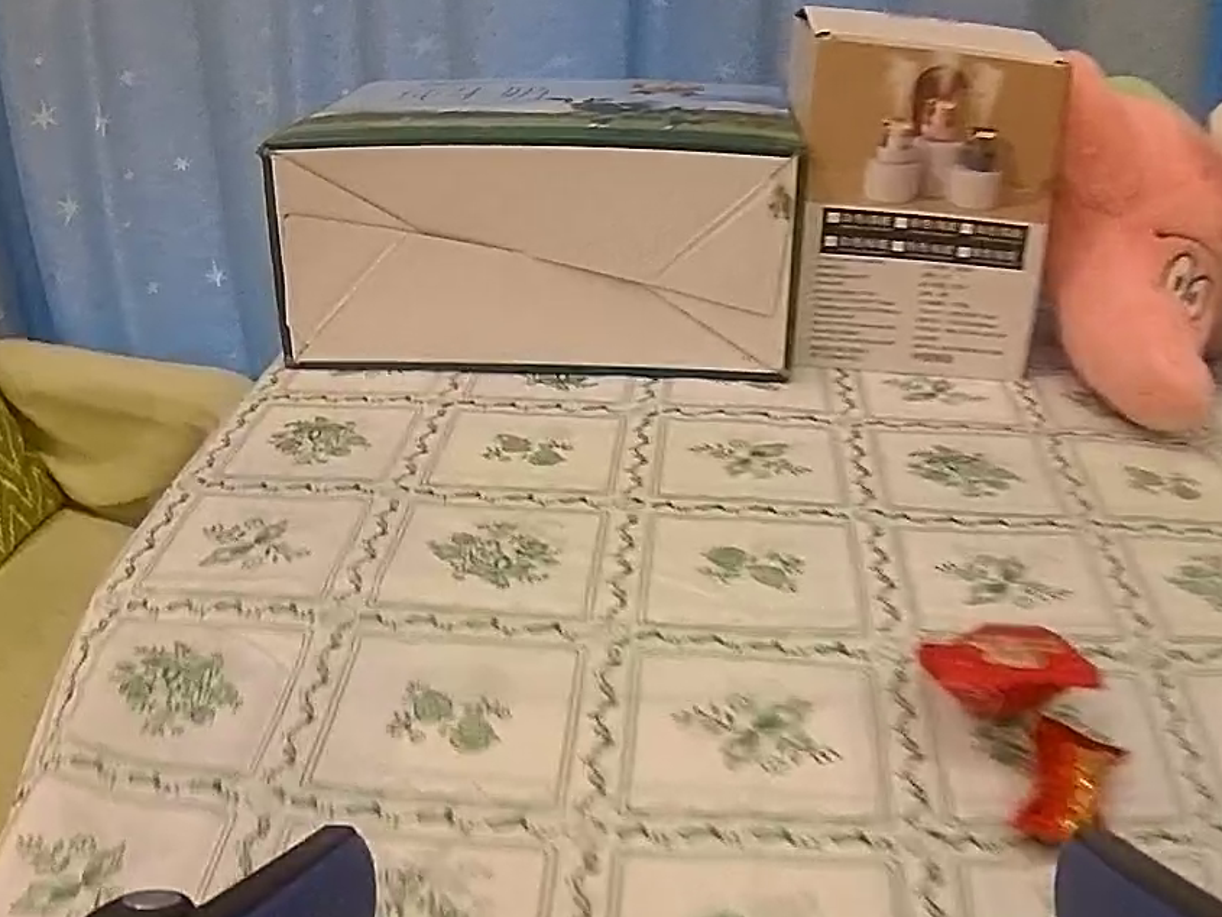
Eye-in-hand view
Input: Which vertical edge of the frame is not the closest one to the red snack packet at pixel (998, 670), left or right?
a) right
b) left
Output: b
Input: If both were identical tools, which would look larger to this wrist camera, the pink plush at pixel (1143, 265) or the red snack packet at pixel (998, 670)?
a) the pink plush
b) the red snack packet
Output: b
